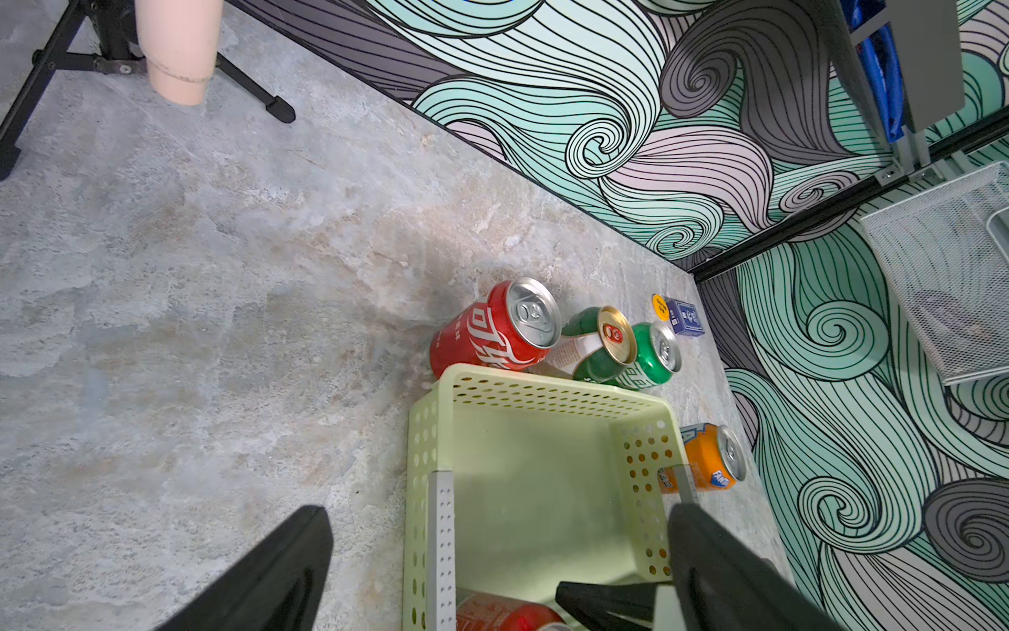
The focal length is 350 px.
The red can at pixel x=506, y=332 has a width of 2.0 in.
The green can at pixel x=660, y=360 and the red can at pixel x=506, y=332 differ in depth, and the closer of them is the red can.
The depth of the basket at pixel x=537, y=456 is 14.1 in.
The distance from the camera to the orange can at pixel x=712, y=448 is 14.4 in.
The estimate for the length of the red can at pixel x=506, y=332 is 4.5 in.
